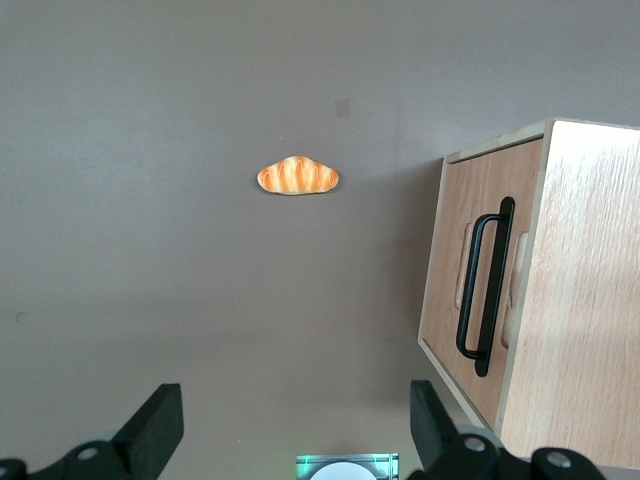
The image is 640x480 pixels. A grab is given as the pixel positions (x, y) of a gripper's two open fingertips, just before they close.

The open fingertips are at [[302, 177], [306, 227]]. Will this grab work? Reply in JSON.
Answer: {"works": false, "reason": "finger_hits_object"}

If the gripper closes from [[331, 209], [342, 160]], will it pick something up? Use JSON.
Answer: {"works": false, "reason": "slips"}

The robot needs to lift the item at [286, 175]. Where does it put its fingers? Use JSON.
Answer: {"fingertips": [[298, 153], [299, 200]]}

